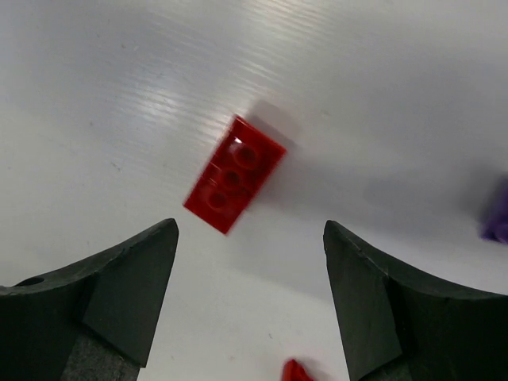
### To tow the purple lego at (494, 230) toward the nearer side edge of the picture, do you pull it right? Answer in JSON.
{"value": "yes"}

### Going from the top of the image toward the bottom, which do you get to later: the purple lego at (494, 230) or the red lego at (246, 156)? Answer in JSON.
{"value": "the purple lego"}

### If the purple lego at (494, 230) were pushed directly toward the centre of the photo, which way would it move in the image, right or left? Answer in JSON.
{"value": "left"}

